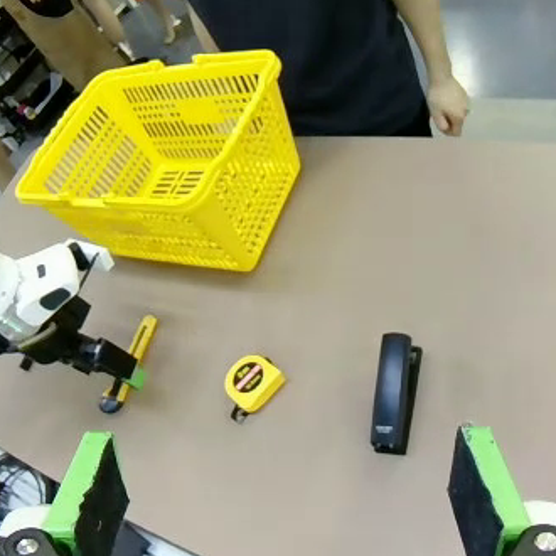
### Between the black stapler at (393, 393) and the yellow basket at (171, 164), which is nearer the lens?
The black stapler

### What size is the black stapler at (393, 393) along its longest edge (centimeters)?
~12.0 cm

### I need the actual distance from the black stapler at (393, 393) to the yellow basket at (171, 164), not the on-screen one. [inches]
~23.2 in

